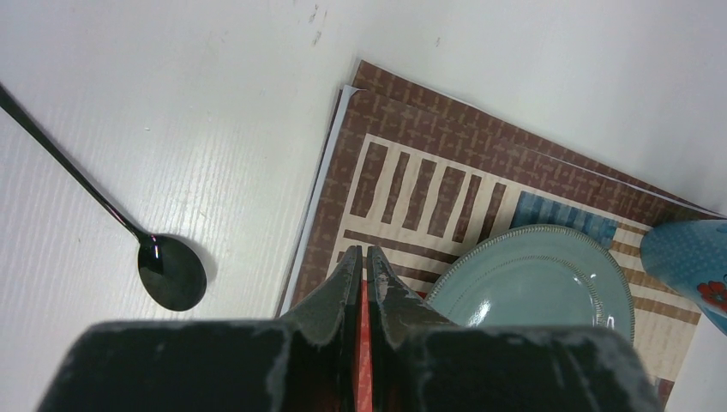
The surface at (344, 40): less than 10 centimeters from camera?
No
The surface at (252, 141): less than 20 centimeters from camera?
No
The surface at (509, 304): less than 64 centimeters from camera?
Yes
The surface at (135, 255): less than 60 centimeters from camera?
Yes
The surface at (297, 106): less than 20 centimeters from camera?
No
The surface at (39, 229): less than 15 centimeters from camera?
No
